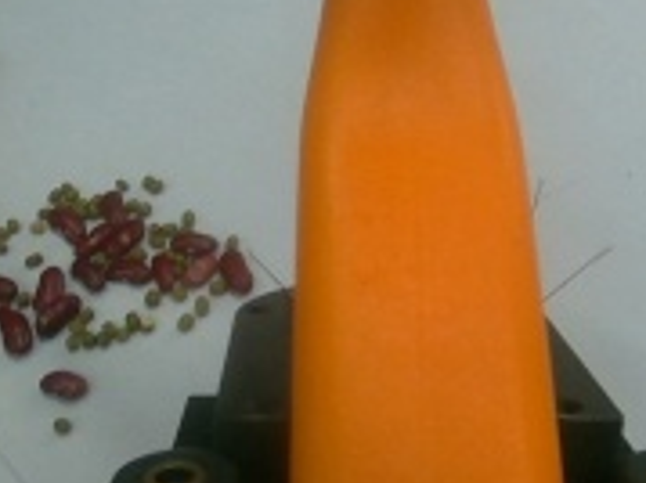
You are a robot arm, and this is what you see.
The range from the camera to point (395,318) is 7.5 centimetres.
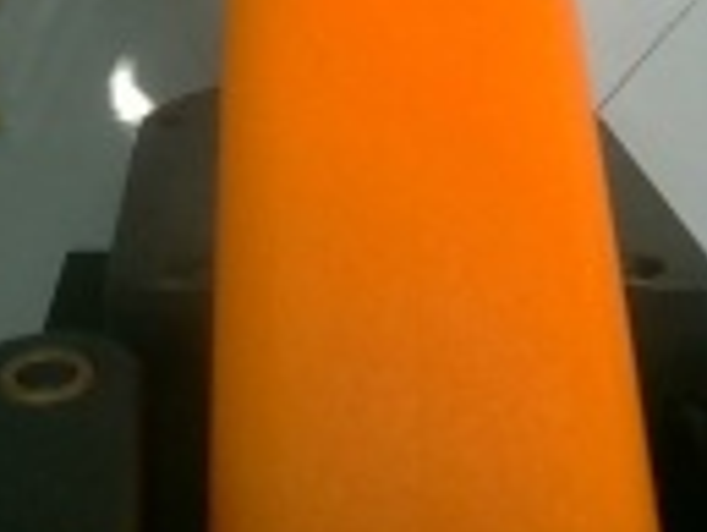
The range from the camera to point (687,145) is 14.6 centimetres.
